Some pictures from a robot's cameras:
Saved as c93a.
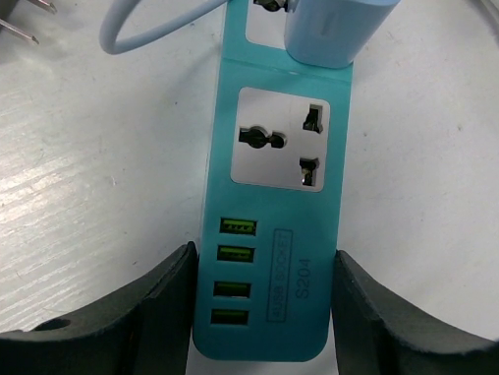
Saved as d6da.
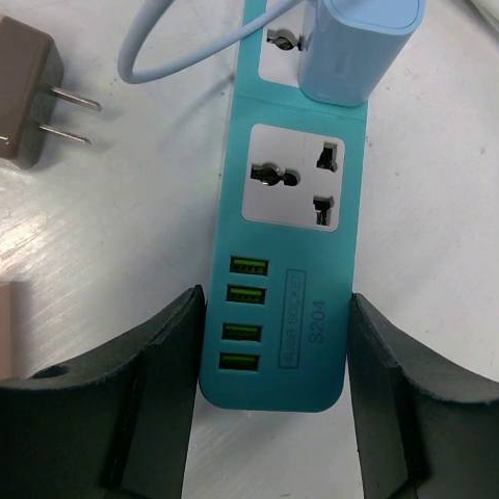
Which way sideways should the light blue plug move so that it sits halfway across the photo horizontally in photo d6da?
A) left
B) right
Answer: A
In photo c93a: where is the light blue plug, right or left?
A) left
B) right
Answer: B
